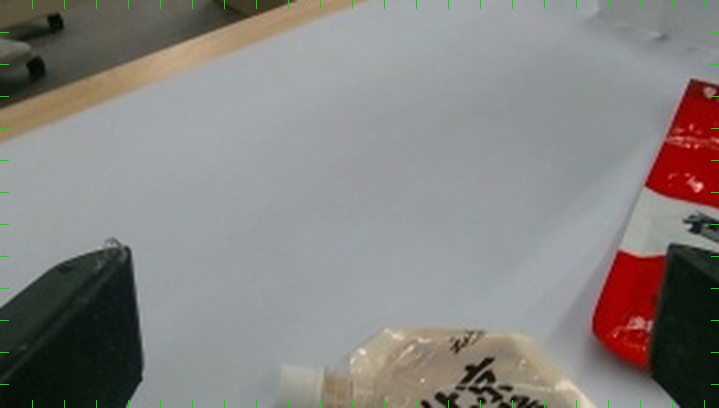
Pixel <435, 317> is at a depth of 24.9 cm.
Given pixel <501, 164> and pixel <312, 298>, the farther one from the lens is pixel <501, 164>.
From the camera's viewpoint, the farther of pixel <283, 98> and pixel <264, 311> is pixel <283, 98>.
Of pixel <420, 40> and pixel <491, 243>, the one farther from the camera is pixel <420, 40>.
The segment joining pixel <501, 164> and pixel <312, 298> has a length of 14.2 cm.
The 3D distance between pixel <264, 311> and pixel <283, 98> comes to 18.4 cm.
